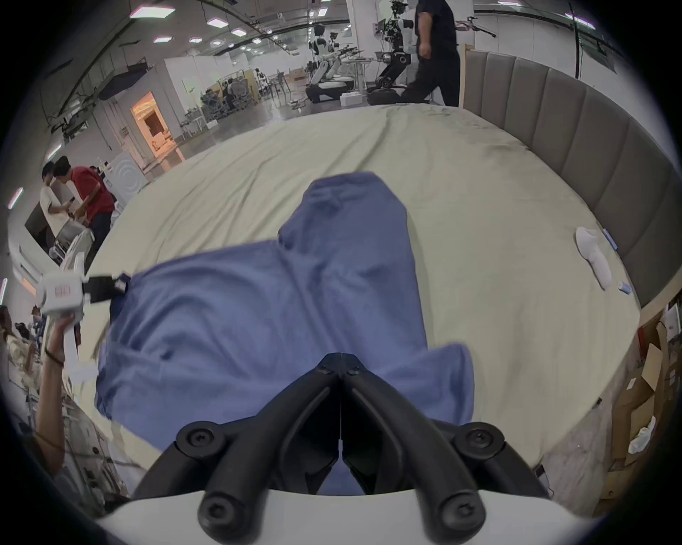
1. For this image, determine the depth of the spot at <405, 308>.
200 mm, roughly.
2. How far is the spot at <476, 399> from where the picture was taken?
142 mm.
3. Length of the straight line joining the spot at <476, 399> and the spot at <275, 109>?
~4917 mm
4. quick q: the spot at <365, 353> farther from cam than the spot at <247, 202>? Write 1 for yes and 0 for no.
0
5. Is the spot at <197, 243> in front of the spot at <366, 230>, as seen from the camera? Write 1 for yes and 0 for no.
0
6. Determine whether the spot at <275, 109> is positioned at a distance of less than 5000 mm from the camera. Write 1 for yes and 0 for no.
1
